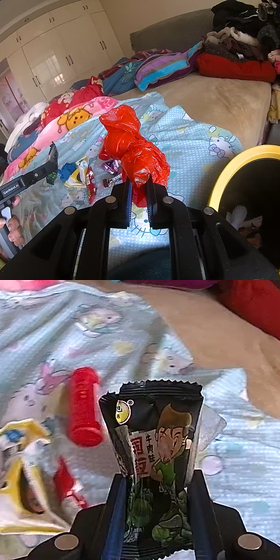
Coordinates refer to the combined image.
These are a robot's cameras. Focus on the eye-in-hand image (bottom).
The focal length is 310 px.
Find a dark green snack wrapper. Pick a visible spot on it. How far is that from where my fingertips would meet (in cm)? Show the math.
Where the fingertips would meet: pixel (153, 491), depth: about 13.1 cm
Dark green snack wrapper: pixel (156, 443), depth: about 11.3 cm
Ahead = object depth - fingertip depth = 11.3 - 13.1 = -1.8 cm
Right of the fingertips: about 0.1 cm
Down from the fingertips: about -2.3 cm
Straight-line distance = sqrt(ahead^2 + right^2 + down^2) = sqrt((-1.8)^2 + 0.1^2 + (-2.3)^2) = 2.9 cm
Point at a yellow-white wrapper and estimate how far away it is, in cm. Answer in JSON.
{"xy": [18, 482], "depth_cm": 21.3}
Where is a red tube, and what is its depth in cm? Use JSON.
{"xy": [84, 407], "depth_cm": 30.2}
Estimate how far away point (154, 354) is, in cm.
44.0
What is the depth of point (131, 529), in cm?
10.9
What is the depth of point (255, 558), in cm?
6.7
